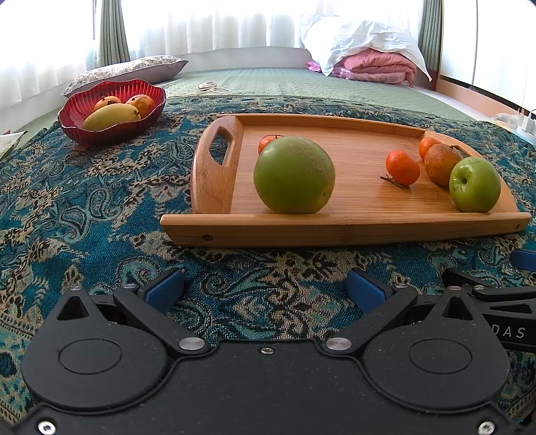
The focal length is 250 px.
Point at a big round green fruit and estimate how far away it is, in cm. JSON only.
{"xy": [294, 175], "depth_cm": 15.7}
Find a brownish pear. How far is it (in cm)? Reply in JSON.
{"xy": [441, 164], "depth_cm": 21.9}
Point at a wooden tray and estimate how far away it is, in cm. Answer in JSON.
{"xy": [348, 231], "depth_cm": 16.2}
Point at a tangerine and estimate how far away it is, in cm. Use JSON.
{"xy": [402, 167], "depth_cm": 21.8}
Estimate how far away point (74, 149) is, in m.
0.339
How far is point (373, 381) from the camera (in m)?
0.043
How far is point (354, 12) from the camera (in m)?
1.212
